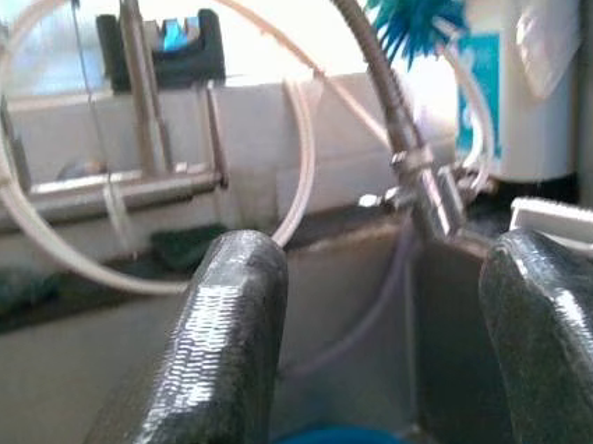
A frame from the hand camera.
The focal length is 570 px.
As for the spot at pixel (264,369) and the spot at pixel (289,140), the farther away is the spot at pixel (289,140).
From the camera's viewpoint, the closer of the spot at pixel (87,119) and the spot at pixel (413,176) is the spot at pixel (413,176).
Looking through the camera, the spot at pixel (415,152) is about 30.2 cm away.
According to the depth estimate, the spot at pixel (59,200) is 38.0 cm from the camera.
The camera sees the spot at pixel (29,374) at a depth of 38.7 cm.
